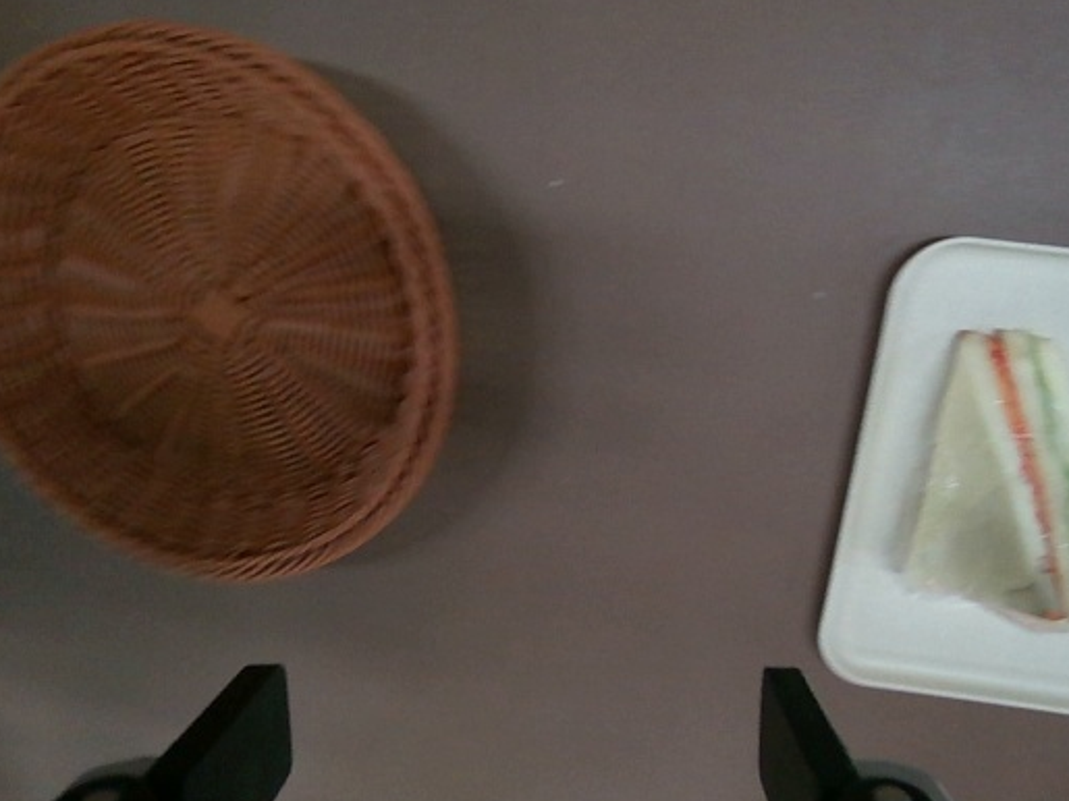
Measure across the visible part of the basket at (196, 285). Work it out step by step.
Actual span ≈ 28.6 cm
Edges: (66, 40), (327, 561)
Span in the image = √((327 − 66)² + (561 − 40)²) = 583 px
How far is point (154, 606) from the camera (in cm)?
54.0
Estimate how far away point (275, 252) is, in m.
0.437
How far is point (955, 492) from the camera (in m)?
0.437
